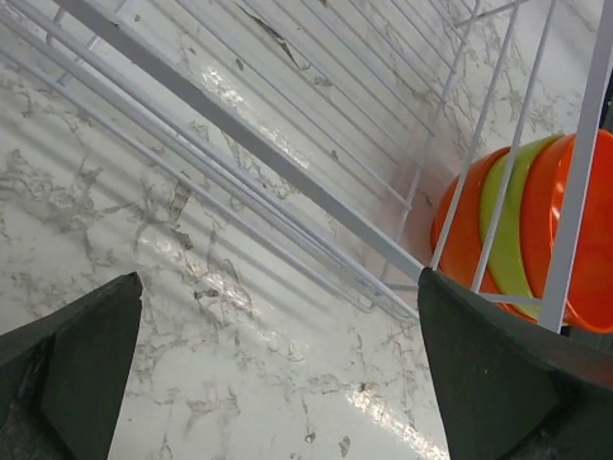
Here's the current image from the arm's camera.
> In terms of distance to the camera, which is greater: the spot at (442, 117) or the spot at (126, 196)? Format: JSON
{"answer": "spot at (442, 117)"}
> In terms of distance to the camera, which is greater: the spot at (399, 154) or the spot at (481, 8)? Format: JSON
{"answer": "spot at (481, 8)"}
> In terms of distance to the camera, which is greater: the spot at (59, 370) or the spot at (226, 206)? Format: JSON
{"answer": "spot at (226, 206)"}
> What's the camera's distance to the spot at (3, 19) in millimetres? A rough figure will do. Format: JSON
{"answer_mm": 209}
> What's the straight distance from the spot at (399, 154) over to the spot at (126, 196) in millimetres? A rough figure will do. Format: JSON
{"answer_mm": 188}
> Could you tell me how far apart the spot at (3, 19) and the spot at (59, 370) really are in millimetres? A rough figure will do. Format: JSON
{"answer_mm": 186}
> What's the as-the-crow-flies distance from the spot at (481, 8) to the spot at (442, 117) in millimetres? A rough figure will do. Format: JSON
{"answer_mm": 125}
